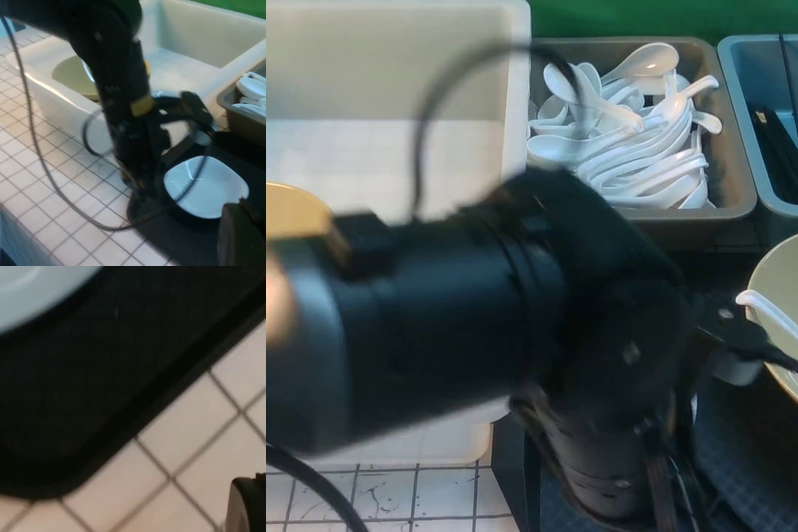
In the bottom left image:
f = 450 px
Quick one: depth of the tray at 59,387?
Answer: 0.196 m
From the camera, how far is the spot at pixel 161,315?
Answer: 0.202 m
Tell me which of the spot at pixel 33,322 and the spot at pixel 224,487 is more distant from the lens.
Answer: The spot at pixel 224,487
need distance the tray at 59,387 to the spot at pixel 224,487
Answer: 0.101 m
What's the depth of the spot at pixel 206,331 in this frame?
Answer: 0.209 m
